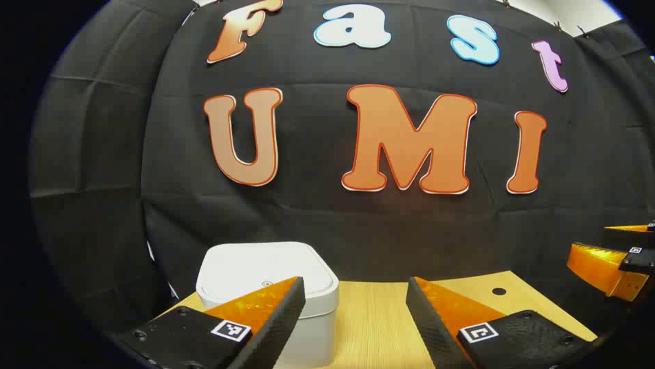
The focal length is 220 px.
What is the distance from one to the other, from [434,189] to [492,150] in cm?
22.9

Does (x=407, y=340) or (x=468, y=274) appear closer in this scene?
(x=407, y=340)

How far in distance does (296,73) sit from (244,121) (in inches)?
8.96

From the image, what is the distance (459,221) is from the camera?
59.8 cm

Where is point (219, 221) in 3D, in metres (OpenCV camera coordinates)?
(-0.408, 0.159, 0.747)

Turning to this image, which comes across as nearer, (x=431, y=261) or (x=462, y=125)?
(x=462, y=125)

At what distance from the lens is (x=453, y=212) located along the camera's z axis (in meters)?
0.592

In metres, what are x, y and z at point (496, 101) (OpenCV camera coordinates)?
(0.495, -0.283, 0.470)

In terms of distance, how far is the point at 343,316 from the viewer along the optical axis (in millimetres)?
554

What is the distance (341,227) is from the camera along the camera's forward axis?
2.201 feet

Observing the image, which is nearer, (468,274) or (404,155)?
(404,155)

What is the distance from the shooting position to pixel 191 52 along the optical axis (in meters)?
0.611

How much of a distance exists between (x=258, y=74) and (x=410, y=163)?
0.558 meters

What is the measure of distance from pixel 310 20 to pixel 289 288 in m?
0.804

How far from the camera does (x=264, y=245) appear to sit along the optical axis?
446 millimetres

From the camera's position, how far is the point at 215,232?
768 mm

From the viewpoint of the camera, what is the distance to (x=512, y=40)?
0.385 meters

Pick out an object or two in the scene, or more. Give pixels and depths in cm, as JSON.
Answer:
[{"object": "wooden desktop", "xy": [369, 337], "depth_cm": 45.0}]
